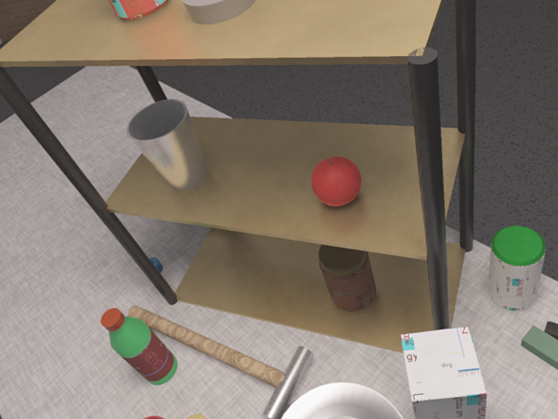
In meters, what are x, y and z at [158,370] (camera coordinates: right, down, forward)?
(-0.185, 0.245, 0.787)

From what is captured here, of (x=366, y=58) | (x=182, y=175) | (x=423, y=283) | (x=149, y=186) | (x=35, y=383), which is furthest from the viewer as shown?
(x=35, y=383)

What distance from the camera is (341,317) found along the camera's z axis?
800 millimetres

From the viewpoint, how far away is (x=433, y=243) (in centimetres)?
50.2

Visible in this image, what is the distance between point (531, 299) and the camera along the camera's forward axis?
71.9 centimetres

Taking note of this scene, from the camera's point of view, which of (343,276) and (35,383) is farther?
(35,383)

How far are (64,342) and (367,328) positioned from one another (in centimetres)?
54.1

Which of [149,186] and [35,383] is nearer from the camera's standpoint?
[149,186]

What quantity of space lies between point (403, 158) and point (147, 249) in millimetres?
581

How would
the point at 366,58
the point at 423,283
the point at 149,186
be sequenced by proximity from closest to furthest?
the point at 366,58 → the point at 149,186 → the point at 423,283

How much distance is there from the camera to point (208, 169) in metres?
0.731

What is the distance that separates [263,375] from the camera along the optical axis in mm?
753

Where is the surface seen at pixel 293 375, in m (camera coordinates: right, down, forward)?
(0.021, 0.239, 0.739)

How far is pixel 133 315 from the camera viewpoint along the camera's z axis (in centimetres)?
89.2

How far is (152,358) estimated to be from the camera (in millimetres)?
766

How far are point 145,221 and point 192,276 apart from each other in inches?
8.24

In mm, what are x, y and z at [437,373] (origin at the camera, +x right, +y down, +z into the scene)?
(156, 161, 502)

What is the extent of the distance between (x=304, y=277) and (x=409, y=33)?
548 millimetres

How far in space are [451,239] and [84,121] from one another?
1038 millimetres

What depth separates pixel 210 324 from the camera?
0.864 m

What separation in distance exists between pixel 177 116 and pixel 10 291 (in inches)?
24.10

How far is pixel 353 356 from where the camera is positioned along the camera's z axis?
29.92 inches
